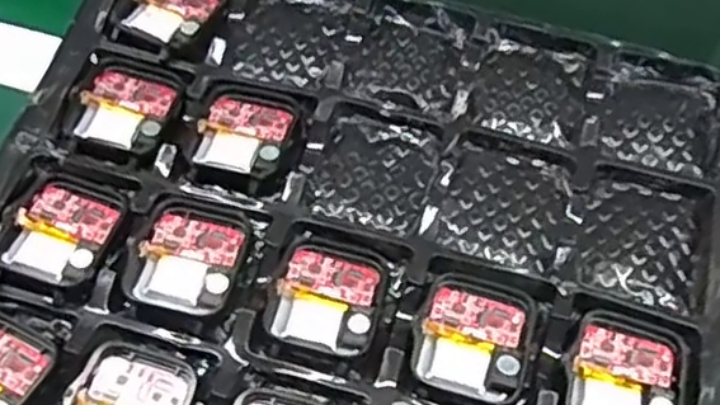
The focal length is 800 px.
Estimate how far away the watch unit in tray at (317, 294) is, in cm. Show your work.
Opposite edges: (270, 297), (373, 324)
Physical size ≈ 3.6 cm
Size in pixels = √((373 - 270)² + (324 - 297)²) = 106 px
Depth = focal length · physical size / size in pixels = 800 · 3.6 / 106 = 27.2 cm
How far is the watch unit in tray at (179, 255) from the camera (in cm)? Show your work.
Opposite edges: (137, 245), (236, 273)
Physical size ≈ 3.5 cm
Size in pixels = √((236 - 137)² + (273 - 245)²) = 103 px
Depth = focal length · physical size / size in pixels = 800 · 3.5 / 103 = 27.2 cm
